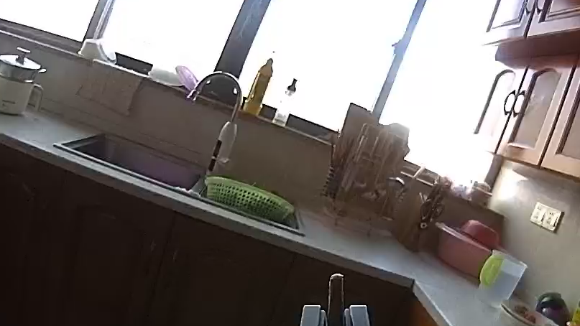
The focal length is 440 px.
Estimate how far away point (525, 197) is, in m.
1.78
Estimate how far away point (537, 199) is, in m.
1.70
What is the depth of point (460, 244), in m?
1.60
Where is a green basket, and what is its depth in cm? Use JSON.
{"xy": [230, 192], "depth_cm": 127.6}
